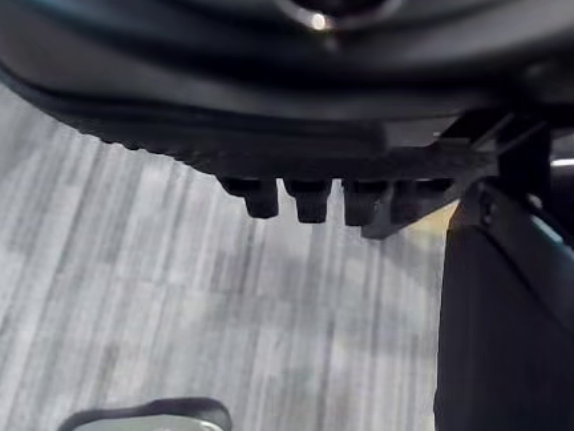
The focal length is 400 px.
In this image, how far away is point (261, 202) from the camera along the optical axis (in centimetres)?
12.8

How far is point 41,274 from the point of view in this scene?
22.35 inches

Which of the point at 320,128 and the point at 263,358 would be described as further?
the point at 263,358

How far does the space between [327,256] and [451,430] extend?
57.1cm

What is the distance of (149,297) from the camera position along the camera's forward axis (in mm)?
577

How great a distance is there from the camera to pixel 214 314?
58.4cm

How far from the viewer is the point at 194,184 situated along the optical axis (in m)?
0.624

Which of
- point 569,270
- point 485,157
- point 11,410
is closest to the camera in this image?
point 569,270

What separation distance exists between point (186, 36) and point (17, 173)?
652 mm

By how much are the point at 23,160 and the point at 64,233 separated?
0.386 feet

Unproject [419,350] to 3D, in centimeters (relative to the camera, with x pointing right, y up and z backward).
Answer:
(21.8, -22.4, -62.0)

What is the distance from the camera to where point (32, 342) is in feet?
1.788

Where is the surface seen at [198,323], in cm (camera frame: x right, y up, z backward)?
(-12.6, -15.7, -57.8)

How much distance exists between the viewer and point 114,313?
0.566m

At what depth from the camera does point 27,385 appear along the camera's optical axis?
0.531 m

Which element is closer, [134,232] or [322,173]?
[322,173]

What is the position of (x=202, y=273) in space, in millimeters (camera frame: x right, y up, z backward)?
(-123, -86, -595)

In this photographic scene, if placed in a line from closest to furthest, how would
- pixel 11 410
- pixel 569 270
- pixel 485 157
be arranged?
pixel 569 270, pixel 485 157, pixel 11 410

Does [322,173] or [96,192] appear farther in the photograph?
[96,192]

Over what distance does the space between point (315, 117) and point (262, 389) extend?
0.580 metres

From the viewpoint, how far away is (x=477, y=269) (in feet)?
0.193

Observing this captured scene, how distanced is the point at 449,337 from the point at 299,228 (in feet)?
1.858

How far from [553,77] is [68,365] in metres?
0.628
